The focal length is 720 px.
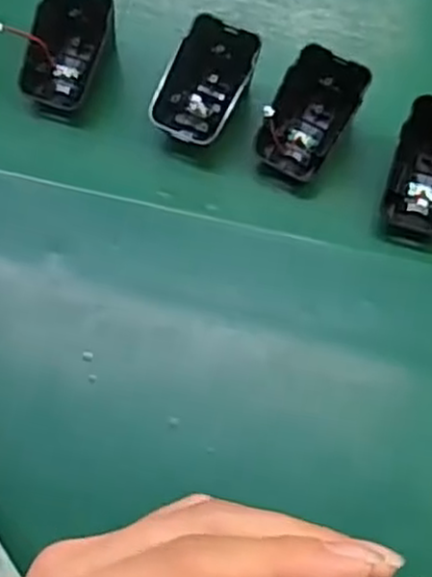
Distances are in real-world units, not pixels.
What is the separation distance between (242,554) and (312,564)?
18mm

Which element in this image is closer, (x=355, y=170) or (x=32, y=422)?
(x=32, y=422)

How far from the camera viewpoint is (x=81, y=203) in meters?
0.41

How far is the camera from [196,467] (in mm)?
358

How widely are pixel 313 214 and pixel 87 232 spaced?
12.8 cm

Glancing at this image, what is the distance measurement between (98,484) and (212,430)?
2.48 inches

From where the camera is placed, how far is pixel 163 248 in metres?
0.40

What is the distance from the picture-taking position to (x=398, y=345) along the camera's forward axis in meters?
0.38

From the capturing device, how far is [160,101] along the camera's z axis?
421 mm

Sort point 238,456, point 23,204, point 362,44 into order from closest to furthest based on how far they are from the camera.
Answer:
point 238,456 → point 23,204 → point 362,44

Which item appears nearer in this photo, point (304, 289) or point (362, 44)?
point (304, 289)

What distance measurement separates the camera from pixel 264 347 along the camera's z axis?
1.244ft

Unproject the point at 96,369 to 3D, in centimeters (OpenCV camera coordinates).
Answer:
(-6.3, 4.3, 37.7)

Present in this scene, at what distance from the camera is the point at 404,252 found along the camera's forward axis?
15.96 inches

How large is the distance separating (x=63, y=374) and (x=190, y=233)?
0.337 feet

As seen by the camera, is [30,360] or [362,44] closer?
[30,360]

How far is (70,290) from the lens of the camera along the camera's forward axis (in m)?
0.40

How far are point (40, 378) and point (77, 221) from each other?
92 mm

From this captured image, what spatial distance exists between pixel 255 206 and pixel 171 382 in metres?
0.12

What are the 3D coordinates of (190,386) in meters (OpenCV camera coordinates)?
(-0.013, 0.051, 0.373)

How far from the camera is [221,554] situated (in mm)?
177

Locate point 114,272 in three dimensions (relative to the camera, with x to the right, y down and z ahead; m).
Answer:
(-0.056, -0.009, 0.397)

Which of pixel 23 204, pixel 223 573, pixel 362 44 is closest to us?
pixel 223 573
